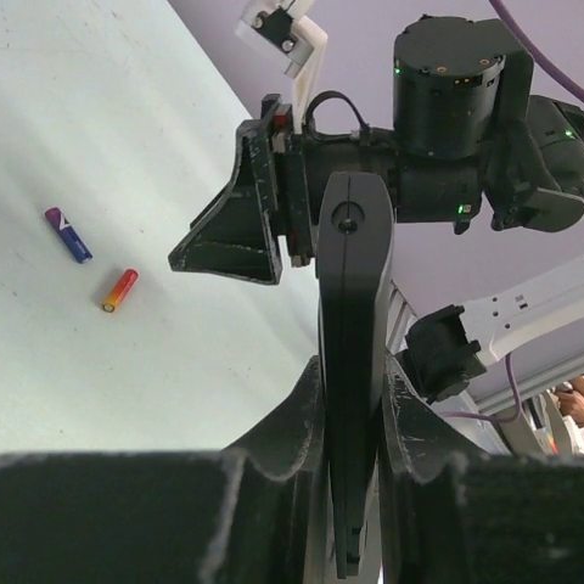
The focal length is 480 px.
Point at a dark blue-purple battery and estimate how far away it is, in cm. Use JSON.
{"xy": [56, 218], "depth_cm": 33.5}
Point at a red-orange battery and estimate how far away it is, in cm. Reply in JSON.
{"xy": [110, 304], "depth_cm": 33.5}
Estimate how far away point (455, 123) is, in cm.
25.4
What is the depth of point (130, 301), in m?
0.362
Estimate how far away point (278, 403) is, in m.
0.444
